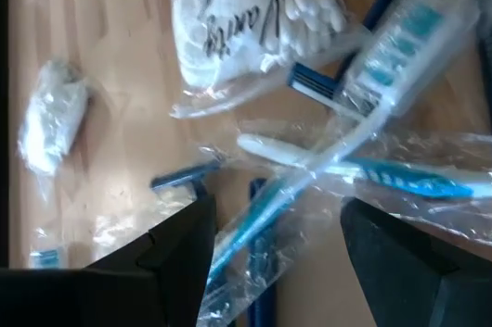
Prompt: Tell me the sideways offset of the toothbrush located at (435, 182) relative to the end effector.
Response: Right 47 mm

